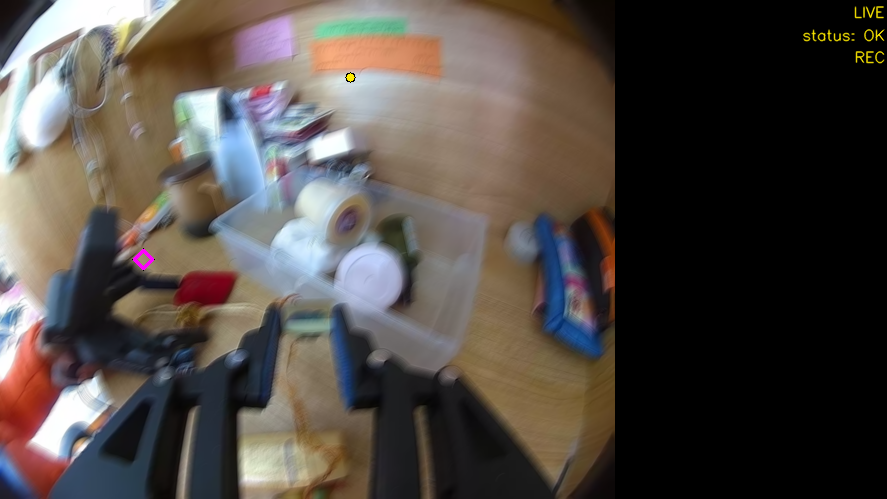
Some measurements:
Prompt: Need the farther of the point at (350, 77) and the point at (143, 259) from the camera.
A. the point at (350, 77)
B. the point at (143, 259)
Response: B

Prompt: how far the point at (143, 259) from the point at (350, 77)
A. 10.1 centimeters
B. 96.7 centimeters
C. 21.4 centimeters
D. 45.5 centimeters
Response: D

